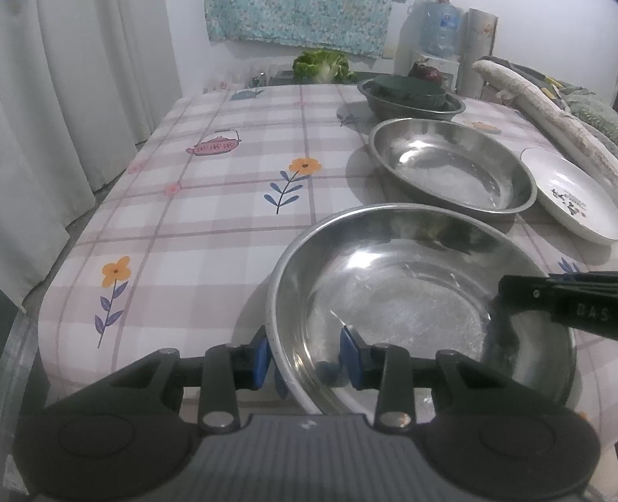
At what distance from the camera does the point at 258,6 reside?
4.855ft

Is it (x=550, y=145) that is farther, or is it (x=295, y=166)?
(x=550, y=145)

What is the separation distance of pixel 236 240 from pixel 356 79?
66.8 centimetres

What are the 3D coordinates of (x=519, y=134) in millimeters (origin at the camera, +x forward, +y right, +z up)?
(432, 397, 224)

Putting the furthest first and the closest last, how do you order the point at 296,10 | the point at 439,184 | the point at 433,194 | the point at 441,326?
1. the point at 296,10
2. the point at 439,184
3. the point at 433,194
4. the point at 441,326

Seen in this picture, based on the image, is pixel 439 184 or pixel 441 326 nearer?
pixel 441 326

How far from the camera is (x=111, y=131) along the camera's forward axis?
1.163 metres

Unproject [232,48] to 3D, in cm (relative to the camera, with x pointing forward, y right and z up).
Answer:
(173.4, -54.3, 145.0)

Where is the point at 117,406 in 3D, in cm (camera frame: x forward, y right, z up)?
(5.4, -4.7, -3.7)

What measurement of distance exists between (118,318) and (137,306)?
0.019 m

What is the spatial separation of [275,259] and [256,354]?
0.424 ft

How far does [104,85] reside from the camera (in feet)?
3.412

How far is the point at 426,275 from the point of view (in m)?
0.203

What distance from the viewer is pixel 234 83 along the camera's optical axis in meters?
1.792

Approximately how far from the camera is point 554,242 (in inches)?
9.59

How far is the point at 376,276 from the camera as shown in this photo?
204mm

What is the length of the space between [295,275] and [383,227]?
79 mm

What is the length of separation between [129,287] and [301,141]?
0.878 feet

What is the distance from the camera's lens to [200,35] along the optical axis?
1.535 metres

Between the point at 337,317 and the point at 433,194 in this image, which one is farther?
the point at 433,194

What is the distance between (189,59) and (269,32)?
1.908 feet

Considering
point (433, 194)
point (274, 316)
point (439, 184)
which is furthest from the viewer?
point (439, 184)

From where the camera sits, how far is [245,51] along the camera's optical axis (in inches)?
69.28
